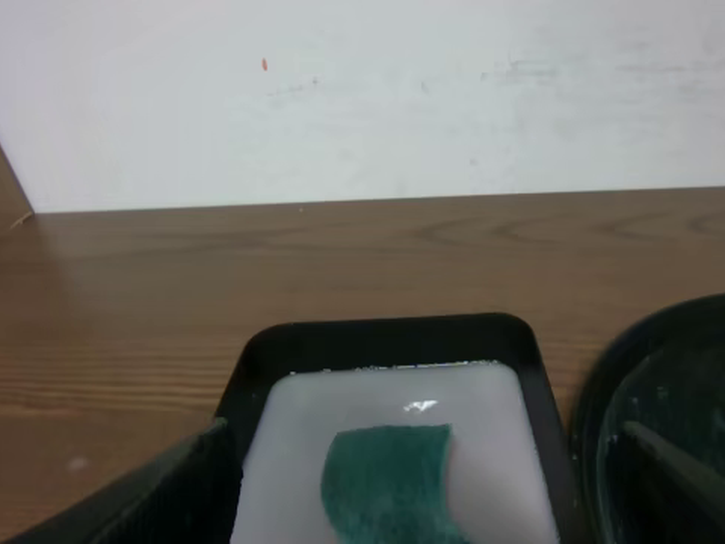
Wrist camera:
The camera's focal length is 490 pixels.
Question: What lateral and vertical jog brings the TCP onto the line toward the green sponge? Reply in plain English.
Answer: Slide 21 mm to the left and 126 mm down.

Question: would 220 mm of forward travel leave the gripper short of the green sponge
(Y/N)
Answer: N

